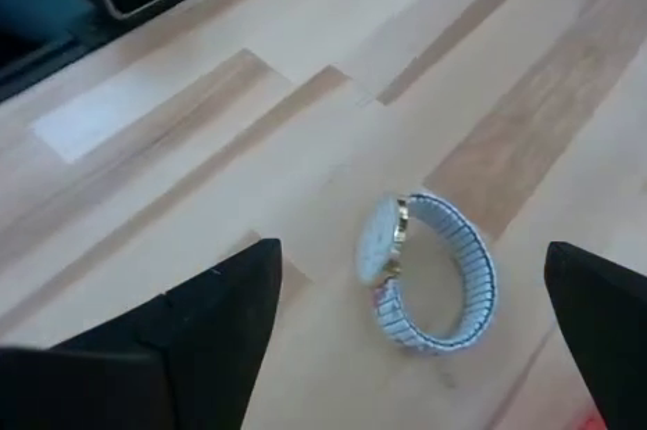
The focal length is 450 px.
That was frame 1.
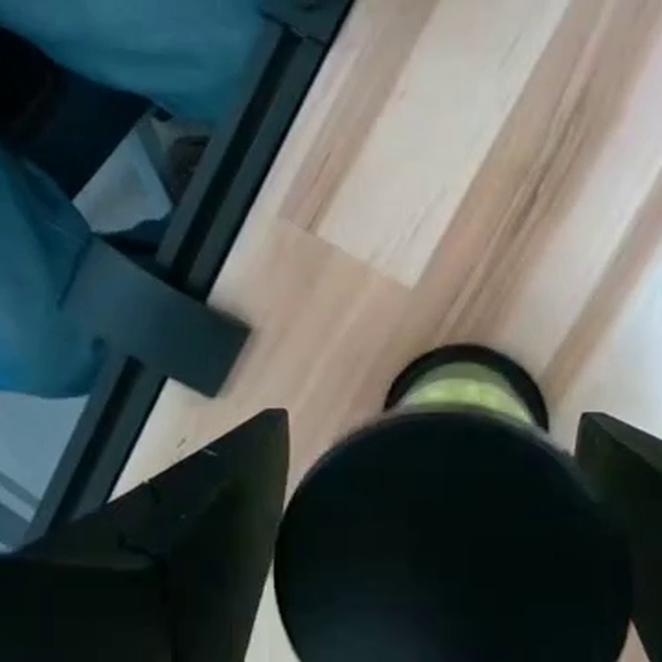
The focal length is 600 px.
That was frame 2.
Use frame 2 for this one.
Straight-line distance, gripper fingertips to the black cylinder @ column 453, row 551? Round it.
Looks like 4 centimeters.
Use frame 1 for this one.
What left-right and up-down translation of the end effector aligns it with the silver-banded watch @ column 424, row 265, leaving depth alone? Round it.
1 centimeter to the right and 5 centimeters down, roughly.
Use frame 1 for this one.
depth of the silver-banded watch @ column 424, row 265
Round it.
21 centimeters.
